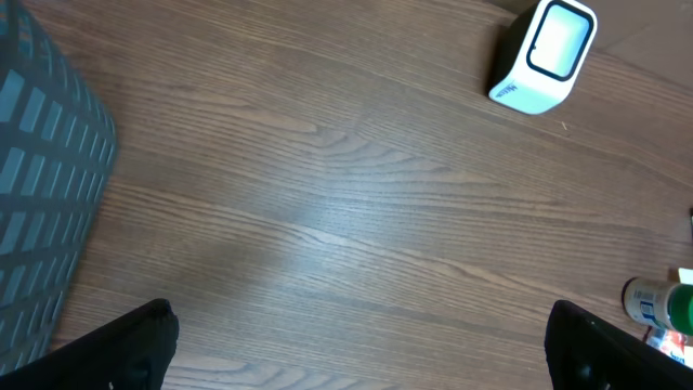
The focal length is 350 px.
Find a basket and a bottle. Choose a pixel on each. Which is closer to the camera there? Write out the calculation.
Basket: at (44, 185), depth ~ 23.2 cm
Bottle: at (661, 306), depth ~ 46.7 cm
Compare the depths: 23.2 < 46.7
Closer: basket
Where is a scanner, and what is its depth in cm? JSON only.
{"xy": [546, 54], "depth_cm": 43.3}
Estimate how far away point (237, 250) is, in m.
0.40
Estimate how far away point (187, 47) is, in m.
0.40
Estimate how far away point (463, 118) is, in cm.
47.9
